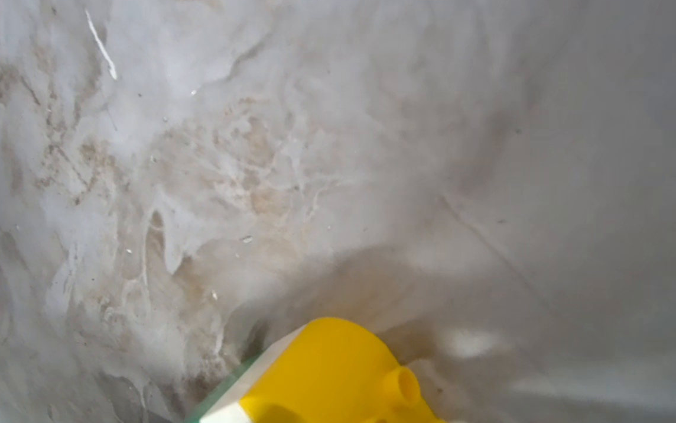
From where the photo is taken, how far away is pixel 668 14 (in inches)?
2.38

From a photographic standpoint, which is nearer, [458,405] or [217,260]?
[458,405]

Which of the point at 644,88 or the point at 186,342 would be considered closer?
the point at 644,88

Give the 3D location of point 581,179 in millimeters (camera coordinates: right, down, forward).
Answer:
(45, -5, 72)

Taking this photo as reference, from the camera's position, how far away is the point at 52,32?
0.129m

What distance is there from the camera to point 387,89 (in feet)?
0.277

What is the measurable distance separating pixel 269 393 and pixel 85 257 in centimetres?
11.8

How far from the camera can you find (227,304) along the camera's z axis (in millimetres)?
132

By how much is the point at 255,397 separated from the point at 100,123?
3.86 inches

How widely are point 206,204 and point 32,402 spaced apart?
23.5cm

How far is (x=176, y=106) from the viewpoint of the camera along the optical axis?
11.5 cm

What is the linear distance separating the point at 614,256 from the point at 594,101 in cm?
2.7

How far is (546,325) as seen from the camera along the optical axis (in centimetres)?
8.3

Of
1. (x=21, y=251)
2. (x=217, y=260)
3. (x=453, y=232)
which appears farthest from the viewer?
(x=21, y=251)

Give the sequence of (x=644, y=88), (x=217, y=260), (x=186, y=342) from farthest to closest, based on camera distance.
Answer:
(x=186, y=342), (x=217, y=260), (x=644, y=88)

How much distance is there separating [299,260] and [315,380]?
0.031 meters

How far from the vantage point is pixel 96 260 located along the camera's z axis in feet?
0.527

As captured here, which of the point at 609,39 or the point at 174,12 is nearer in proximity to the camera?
the point at 609,39

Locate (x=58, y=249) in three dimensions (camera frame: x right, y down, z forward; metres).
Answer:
(-0.119, 0.016, 0.173)

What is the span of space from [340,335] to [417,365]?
2.2 cm

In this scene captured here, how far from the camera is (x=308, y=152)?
0.098 metres

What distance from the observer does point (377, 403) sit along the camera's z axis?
0.093m

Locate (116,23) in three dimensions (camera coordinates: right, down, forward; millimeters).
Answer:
(-61, -48, 115)
